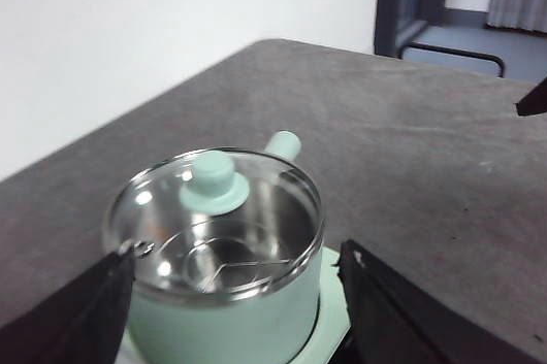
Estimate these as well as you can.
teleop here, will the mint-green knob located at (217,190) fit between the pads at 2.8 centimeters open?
no
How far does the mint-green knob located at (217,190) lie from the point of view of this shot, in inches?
12.5 inches
